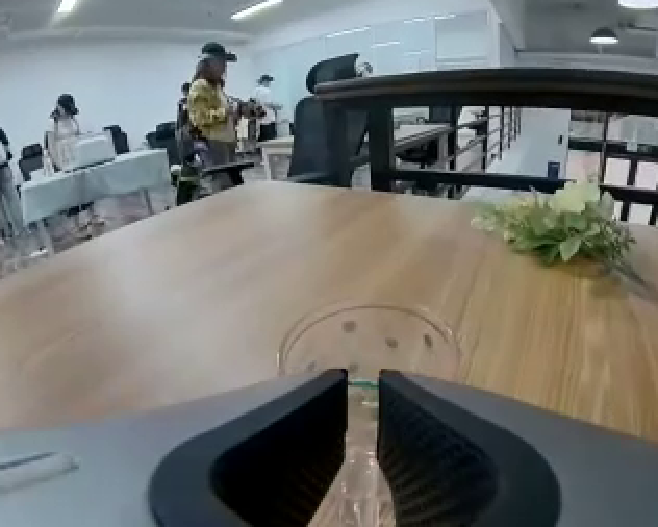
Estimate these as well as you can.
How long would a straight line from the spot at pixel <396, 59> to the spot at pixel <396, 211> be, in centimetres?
528.7 centimetres.
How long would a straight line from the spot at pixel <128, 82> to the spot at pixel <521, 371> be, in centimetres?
680.6 centimetres.
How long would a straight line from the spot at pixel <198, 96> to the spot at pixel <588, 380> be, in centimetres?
251.1 centimetres.
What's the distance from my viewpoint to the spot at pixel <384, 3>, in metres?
4.244 metres.
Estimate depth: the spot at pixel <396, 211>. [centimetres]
59.7 centimetres.
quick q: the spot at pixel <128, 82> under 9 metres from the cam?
Yep.
